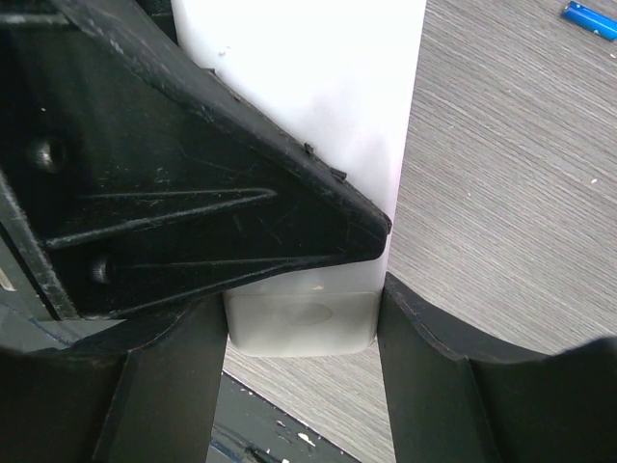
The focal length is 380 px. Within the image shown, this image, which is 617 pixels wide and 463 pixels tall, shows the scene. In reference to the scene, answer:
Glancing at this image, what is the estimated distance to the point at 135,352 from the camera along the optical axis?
6.6 cm

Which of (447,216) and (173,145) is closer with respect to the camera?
(173,145)

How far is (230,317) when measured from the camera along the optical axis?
0.410 feet

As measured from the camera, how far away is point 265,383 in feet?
1.04

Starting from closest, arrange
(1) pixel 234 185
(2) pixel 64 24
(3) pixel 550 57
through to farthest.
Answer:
1. (2) pixel 64 24
2. (1) pixel 234 185
3. (3) pixel 550 57

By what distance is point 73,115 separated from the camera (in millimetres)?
77

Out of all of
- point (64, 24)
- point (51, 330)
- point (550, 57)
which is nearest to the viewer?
point (64, 24)

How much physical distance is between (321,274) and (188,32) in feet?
0.24

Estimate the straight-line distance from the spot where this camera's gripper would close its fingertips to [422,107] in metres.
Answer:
0.20

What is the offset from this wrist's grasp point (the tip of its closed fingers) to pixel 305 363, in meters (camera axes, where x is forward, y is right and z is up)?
(0.163, -0.001, -0.091)

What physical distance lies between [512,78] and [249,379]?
12.44 inches

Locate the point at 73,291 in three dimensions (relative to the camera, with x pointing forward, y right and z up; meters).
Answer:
(0.084, -0.053, -0.014)

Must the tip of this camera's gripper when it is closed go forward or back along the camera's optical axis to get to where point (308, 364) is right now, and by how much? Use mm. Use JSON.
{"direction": "forward", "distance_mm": 163}

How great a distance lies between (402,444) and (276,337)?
0.05 m

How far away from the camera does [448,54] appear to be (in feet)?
0.93

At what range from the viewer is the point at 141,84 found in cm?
7.2

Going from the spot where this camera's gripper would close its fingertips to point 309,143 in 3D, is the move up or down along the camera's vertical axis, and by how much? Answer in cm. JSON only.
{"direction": "up", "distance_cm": 3.9}

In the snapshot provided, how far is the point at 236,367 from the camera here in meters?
0.32

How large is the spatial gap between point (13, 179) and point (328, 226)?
0.218 ft

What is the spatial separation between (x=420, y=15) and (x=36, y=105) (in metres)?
0.08

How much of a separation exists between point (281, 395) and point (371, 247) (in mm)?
258

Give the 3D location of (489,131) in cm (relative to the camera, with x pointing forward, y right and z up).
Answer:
(28.4, 13.6, 7.5)

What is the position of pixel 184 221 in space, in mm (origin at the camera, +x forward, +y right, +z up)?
(89, -30, 2)

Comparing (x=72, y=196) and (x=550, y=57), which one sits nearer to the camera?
(x=72, y=196)

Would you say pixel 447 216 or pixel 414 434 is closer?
pixel 414 434

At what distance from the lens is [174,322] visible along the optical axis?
8.9 centimetres

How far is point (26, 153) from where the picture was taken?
7.3 cm
